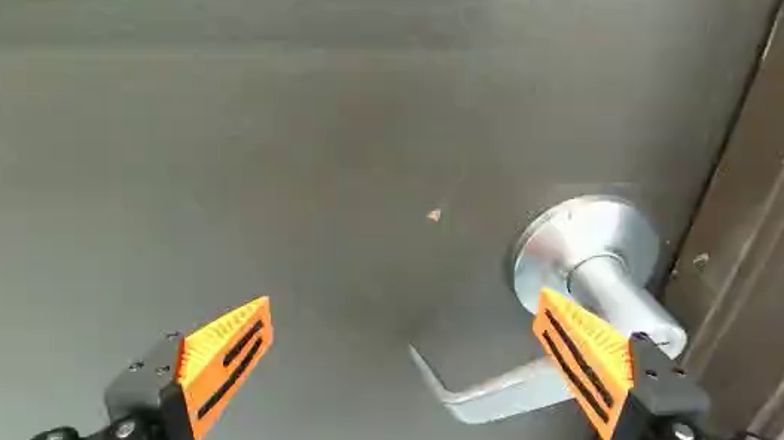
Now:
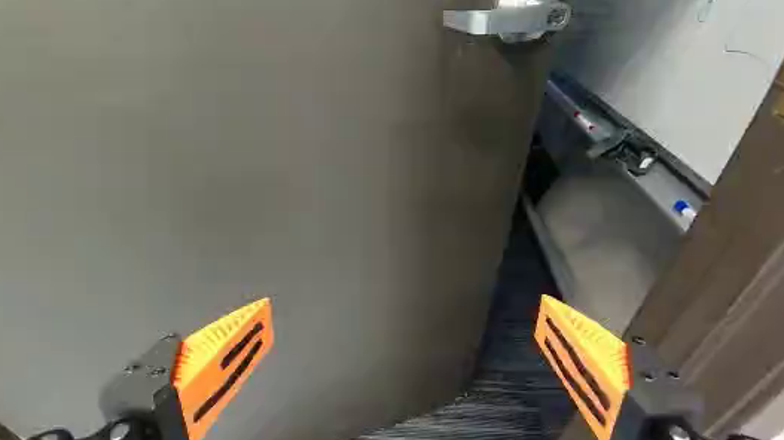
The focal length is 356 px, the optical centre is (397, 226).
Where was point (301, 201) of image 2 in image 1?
hidden
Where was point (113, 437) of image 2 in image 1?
on the gripper
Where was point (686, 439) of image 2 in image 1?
on the gripper
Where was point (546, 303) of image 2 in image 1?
moved
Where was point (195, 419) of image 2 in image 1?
on the gripper
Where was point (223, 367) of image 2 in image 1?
on the gripper
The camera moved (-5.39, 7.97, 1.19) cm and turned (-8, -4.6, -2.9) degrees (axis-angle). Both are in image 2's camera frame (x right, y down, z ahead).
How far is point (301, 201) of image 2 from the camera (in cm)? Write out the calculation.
In image 1: hidden, so can't triangulate
Depth by eye ≈ 50.5 cm
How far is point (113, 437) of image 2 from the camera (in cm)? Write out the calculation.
In image 1: it moves with the camera, so can't triangulate
Depth by eye ≈ 9.9 cm
